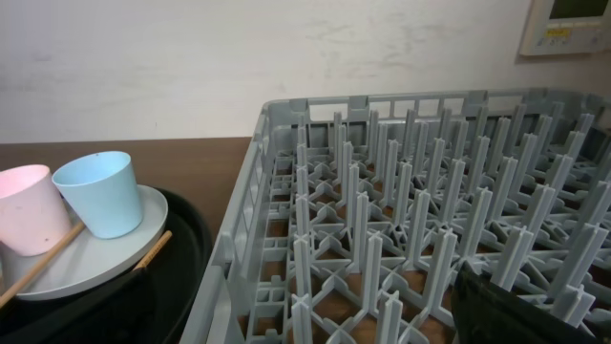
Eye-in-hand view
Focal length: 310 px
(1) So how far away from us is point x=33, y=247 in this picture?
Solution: Somewhere near 0.338 m.
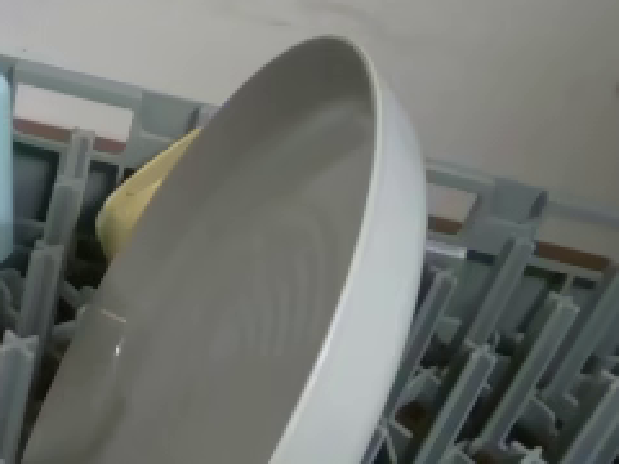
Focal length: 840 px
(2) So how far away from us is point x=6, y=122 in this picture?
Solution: Somewhere near 0.357 m.
